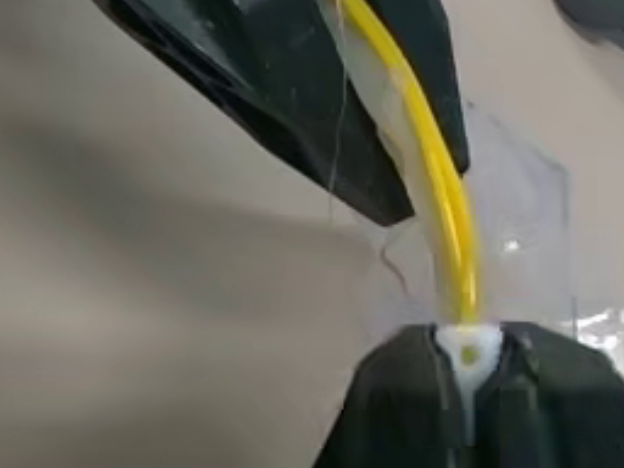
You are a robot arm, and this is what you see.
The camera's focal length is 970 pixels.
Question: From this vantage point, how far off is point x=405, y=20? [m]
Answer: 0.106

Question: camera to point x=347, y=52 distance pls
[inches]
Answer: 4.1

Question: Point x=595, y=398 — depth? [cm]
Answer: 7.1

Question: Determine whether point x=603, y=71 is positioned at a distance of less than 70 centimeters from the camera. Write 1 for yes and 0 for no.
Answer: 1

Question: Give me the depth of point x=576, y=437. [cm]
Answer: 6.8

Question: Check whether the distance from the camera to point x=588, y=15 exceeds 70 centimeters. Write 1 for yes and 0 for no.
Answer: 0

